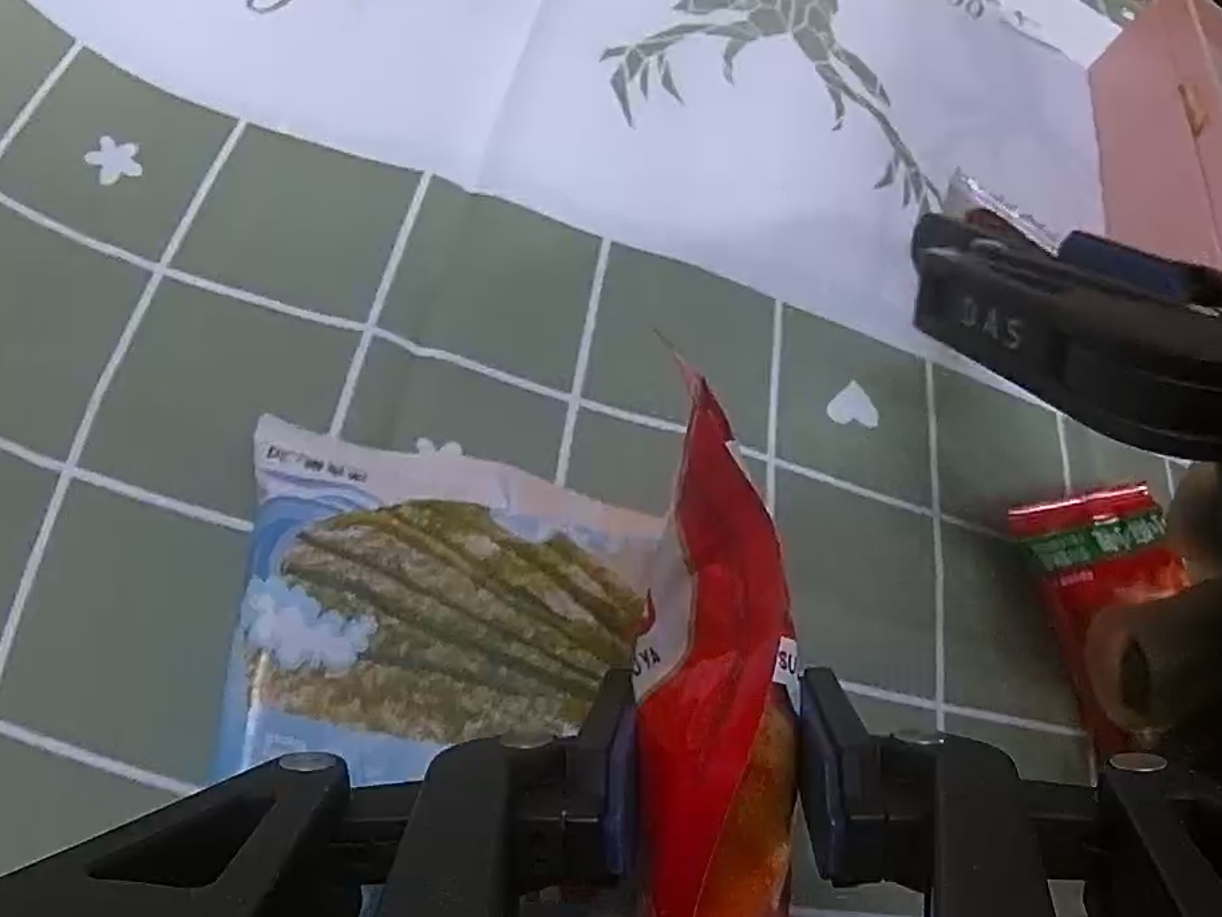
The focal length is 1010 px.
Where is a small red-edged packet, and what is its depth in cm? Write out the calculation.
Position in the image: (711, 655)
Opposite edges: (635, 665), (797, 665)
Apparent span = 797 - 635 = 162 px
Real span ≈ 2.2 cm
Distance from the camera = focal length · real span / apparent span = 1010 · 2.2 / 162 = 13.7 cm
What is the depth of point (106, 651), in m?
0.15
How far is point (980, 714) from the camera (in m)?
0.22
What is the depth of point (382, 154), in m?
0.22
